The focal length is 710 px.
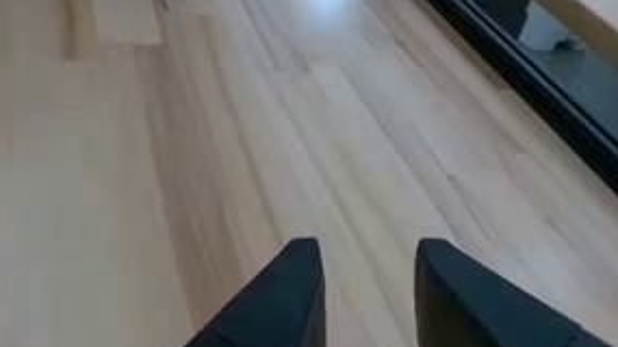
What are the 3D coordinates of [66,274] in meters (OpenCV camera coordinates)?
(-0.100, 0.041, 0.288)

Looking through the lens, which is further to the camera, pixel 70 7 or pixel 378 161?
pixel 70 7

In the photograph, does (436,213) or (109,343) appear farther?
(436,213)

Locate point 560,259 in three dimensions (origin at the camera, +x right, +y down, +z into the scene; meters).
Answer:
(0.129, 0.044, 0.367)

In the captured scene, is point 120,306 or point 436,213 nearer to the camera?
point 120,306

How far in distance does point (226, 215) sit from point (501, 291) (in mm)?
259

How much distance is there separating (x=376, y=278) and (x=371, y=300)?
1.4 centimetres

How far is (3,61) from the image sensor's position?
402 mm

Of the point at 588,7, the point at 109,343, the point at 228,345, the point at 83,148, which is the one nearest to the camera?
the point at 228,345

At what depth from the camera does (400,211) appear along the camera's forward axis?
36.9 cm

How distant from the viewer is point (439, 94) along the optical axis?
486 mm

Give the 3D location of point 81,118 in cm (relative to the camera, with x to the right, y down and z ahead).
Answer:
(-12.3, -3.0, 37.6)

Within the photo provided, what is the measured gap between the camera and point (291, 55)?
0.49 metres

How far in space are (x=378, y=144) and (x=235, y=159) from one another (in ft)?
0.30

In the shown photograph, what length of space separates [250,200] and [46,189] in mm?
97

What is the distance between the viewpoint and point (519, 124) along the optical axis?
0.47 meters

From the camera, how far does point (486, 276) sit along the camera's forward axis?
92 mm

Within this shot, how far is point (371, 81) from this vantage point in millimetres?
479

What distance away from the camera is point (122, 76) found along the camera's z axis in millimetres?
416

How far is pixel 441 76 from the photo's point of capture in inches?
20.02

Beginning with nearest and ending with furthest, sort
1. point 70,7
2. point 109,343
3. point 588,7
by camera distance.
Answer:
point 109,343 < point 70,7 < point 588,7

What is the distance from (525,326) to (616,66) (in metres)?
0.53

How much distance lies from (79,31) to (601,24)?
0.41 meters
